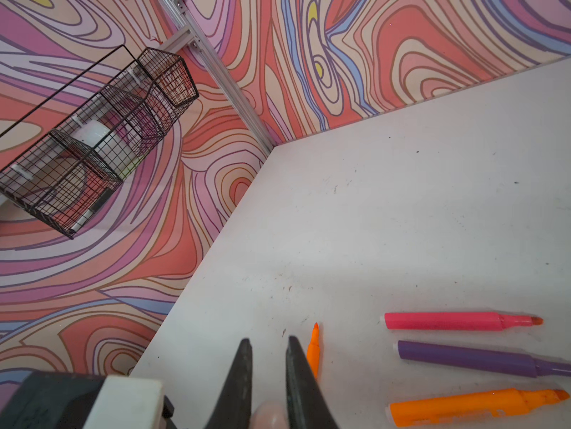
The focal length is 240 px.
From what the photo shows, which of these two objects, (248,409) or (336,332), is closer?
(248,409)

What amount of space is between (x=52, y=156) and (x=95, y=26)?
287mm

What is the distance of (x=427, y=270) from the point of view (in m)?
0.292

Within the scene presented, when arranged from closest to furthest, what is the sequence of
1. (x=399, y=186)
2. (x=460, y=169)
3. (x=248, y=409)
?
(x=248, y=409), (x=460, y=169), (x=399, y=186)

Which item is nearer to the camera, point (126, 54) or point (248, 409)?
point (248, 409)

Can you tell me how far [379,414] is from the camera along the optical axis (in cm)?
23.3

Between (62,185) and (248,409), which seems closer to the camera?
(248,409)

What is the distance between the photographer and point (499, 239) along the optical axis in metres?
0.273

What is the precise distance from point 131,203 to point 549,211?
68.4 cm

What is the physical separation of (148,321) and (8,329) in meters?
0.242

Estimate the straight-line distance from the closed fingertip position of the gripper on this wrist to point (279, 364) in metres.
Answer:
0.256

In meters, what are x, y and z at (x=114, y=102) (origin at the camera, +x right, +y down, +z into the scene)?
(-0.369, -0.225, 0.484)

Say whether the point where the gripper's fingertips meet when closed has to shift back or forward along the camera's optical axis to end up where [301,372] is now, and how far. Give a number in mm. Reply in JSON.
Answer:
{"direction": "back", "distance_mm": 20}

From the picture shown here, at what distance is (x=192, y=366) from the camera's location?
15.38 inches

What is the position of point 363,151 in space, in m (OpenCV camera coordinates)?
(0.155, -0.119, 0.503)

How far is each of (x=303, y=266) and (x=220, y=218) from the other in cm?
38.6

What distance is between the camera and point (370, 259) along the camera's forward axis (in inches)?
13.35

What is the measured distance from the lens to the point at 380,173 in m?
0.436

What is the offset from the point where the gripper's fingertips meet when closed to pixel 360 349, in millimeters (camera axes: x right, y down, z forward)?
(91, 91, 181)

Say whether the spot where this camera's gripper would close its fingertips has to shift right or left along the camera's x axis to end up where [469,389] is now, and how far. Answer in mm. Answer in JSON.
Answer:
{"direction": "right", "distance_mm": 162}

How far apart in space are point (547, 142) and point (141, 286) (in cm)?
73.7

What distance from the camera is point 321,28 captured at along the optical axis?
515mm

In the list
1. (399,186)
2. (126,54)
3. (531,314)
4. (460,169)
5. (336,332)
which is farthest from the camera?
(126,54)

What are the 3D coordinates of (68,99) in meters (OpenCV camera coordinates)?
(-0.434, -0.216, 0.442)

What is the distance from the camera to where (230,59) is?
0.664m

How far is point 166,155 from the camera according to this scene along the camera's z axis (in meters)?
0.590

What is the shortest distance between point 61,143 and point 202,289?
377 millimetres
